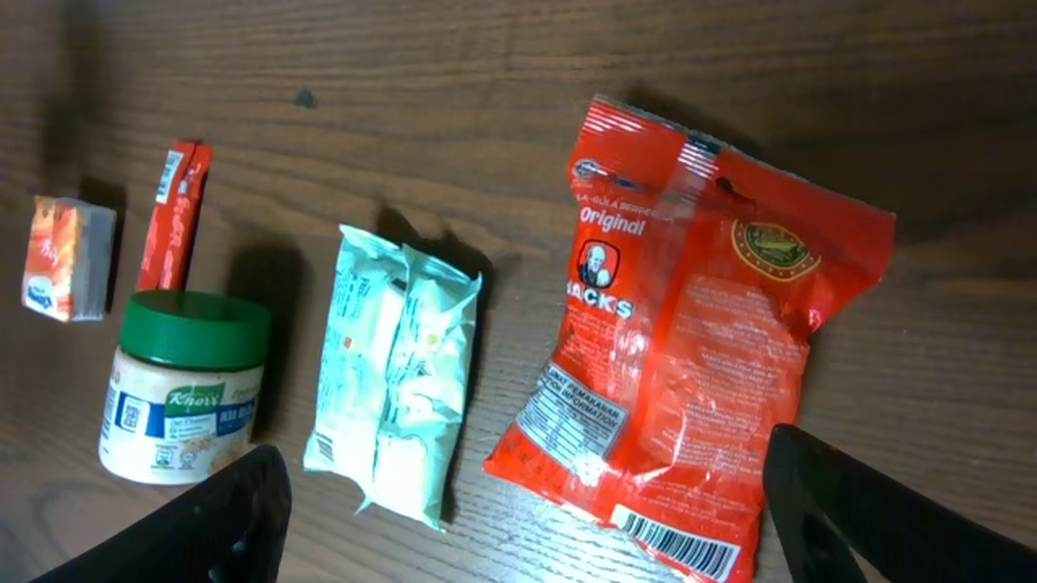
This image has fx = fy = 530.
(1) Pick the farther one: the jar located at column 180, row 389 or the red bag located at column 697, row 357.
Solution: the jar
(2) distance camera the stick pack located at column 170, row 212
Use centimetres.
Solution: 32.1 cm
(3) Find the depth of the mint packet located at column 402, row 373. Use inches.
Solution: 9.2 in
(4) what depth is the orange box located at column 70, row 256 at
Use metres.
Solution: 0.325 m
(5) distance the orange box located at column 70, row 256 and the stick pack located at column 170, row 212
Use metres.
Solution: 0.071 m
